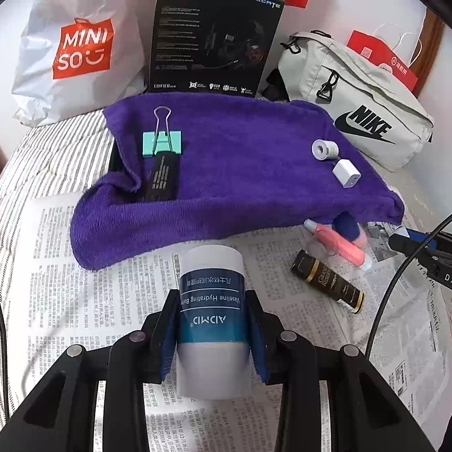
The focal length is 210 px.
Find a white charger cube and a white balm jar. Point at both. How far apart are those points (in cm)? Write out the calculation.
White charger cube: pixel (346, 173), depth ≈ 22.6 cm
White balm jar: pixel (212, 313), depth ≈ 8.7 cm
Gap across the image ≈ 21.1 cm
Depth gap = 22.6 − 8.7 = 13.9 cm
Total distance = √(gap across the image² + depth gap²) = √(21.1² + 13.9²) = 25.3 cm
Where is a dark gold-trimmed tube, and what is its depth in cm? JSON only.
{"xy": [327, 283], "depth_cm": 15.7}
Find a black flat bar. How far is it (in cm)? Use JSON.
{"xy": [161, 179], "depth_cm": 17.5}
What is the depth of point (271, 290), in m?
0.158
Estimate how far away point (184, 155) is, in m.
0.216
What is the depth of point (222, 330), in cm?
8.3
